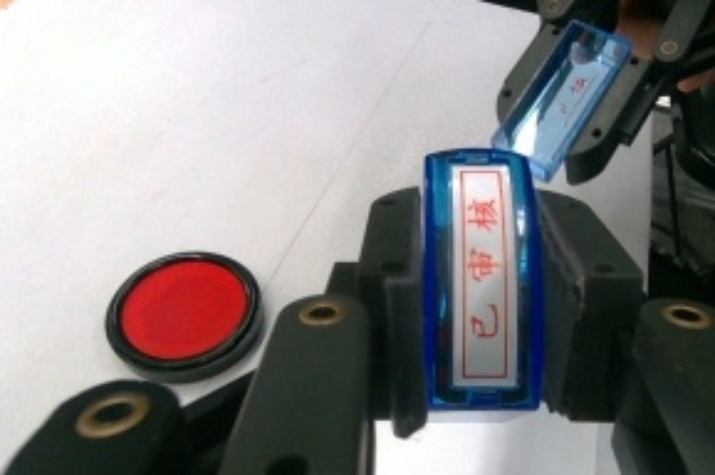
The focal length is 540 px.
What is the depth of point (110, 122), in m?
0.342
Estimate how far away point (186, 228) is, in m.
0.297
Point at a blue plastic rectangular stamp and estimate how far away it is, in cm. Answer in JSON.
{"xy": [540, 129], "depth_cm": 17.4}
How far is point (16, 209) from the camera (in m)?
0.293
